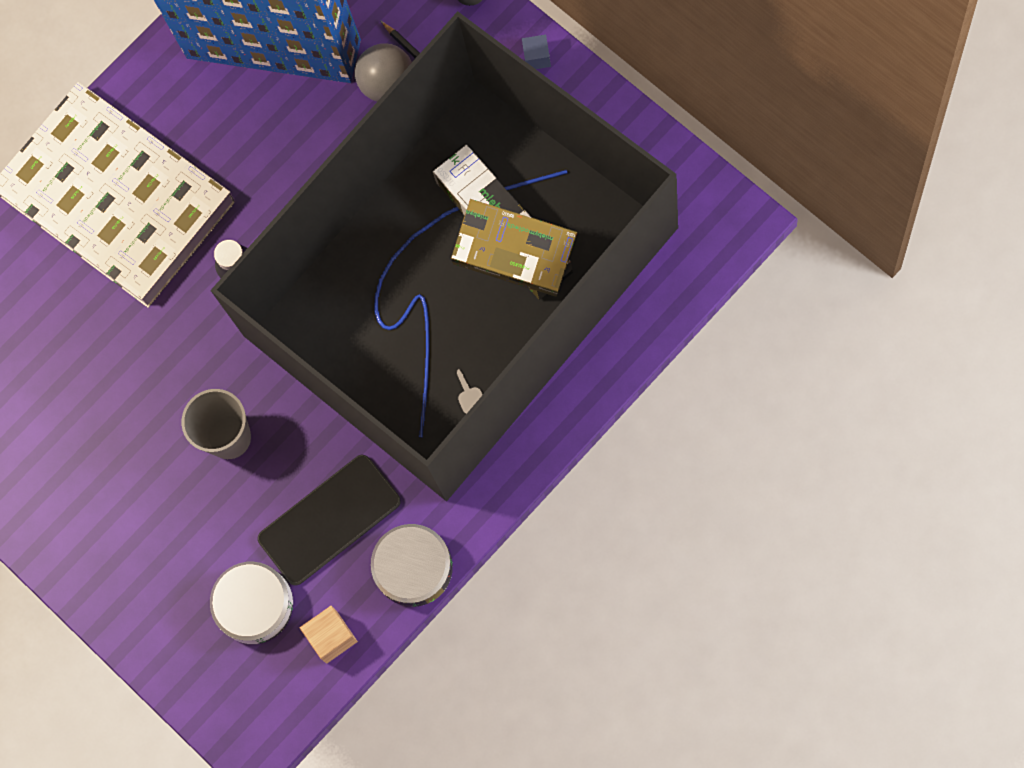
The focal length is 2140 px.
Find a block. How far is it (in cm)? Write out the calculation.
Pixel: (328, 634)
Opposite edges: (315, 616), (340, 652)
Span in the image = sqrt((340 - 315)^2 + (652 - 616)^2) = 44 px
Physical span: about 4.6 cm
Depth = focal length * physical span / span in the image = 2140 * 4.6 / 44 = 223.7 cm
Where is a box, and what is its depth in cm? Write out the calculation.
Pixel: (513, 247)
Opposite edges: (460, 231), (566, 264)
Span in the image = sqrt((566 - 460)^2 + (264 - 231)^2) = 111 px
Physical span: about 11.7 cm
Depth = focal length * physical span / span in the image = 2140 * 11.7 / 111 = 225.6 cm
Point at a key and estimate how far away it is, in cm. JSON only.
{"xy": [467, 394], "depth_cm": 235.2}
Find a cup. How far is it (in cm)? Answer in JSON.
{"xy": [216, 424], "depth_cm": 237.0}
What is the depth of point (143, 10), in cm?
337.8
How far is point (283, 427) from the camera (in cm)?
236.6
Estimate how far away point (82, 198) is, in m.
2.424
